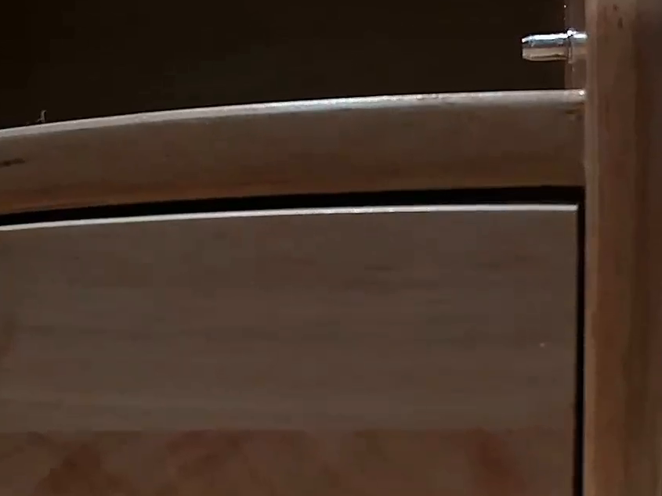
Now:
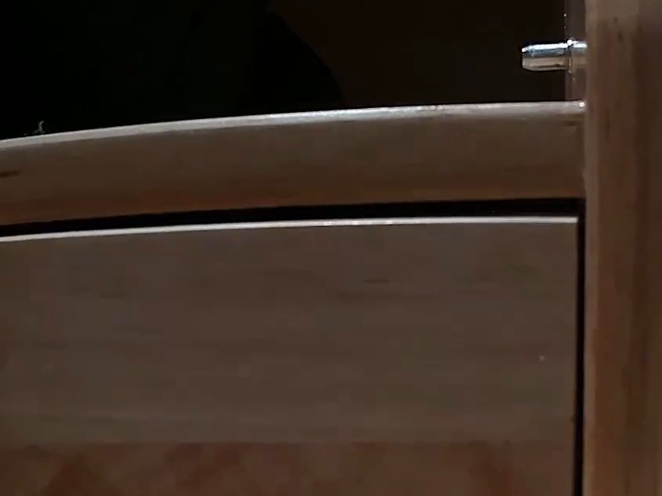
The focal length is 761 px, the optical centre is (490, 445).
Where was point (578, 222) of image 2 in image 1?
[578, 210]
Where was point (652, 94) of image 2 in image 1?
[651, 82]
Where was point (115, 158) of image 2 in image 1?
[118, 146]
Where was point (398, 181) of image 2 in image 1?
[399, 168]
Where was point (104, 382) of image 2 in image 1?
[106, 370]
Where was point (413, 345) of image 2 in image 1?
[414, 332]
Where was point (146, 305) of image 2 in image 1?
[149, 293]
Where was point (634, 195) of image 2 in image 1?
[634, 183]
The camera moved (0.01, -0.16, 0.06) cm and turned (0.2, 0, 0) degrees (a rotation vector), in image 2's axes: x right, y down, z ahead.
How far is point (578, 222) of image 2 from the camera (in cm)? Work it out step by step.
In image 1: (578, 210)
Lens distortion: small
Without the rotation = (578, 210) rotated by (-0.2, 0, 0) degrees = (578, 213)
Disparity in y = 213 − 222 = -9 px, too small to triangulate
Depth ≈ 11.8 cm
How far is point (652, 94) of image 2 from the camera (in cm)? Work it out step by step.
In image 1: (651, 82)
Lens distortion: too large to triangulate
Depth ≈ 11.1 cm
